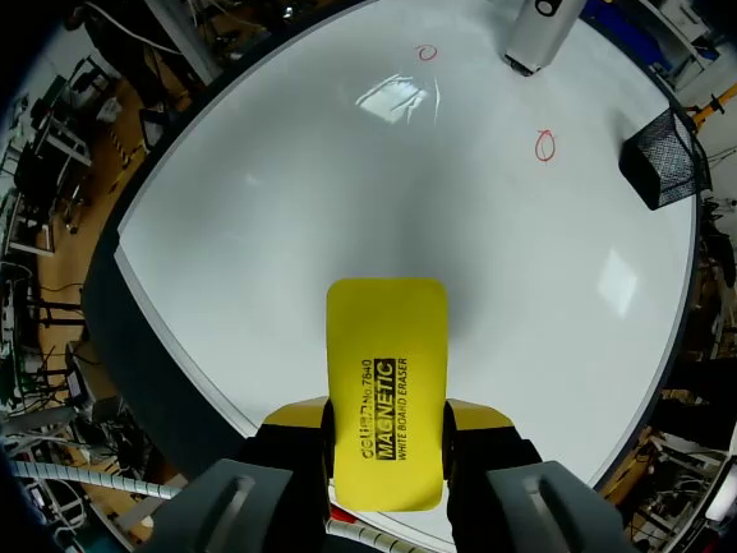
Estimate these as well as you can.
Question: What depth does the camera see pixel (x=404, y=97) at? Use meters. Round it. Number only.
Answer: 0.20

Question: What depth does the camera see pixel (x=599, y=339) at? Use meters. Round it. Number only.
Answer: 0.16

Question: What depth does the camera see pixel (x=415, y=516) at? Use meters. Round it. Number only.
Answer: 0.16

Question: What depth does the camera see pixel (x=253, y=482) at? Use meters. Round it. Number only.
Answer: 0.05

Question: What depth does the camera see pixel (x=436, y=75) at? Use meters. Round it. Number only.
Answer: 0.20

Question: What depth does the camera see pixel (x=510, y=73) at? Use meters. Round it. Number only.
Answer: 0.20

